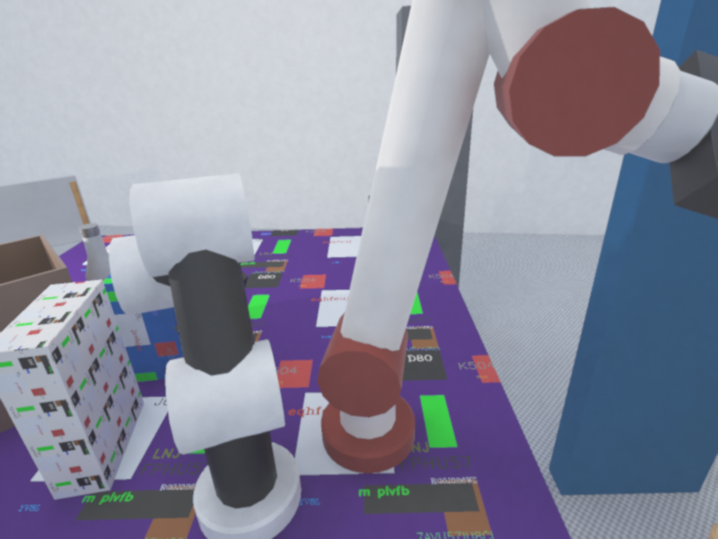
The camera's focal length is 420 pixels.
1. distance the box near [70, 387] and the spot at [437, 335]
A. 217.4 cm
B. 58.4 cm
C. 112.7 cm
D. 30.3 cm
B
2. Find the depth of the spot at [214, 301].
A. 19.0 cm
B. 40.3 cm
B
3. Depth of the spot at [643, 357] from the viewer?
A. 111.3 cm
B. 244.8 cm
A
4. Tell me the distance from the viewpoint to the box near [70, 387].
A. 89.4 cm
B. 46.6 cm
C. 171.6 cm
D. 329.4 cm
B
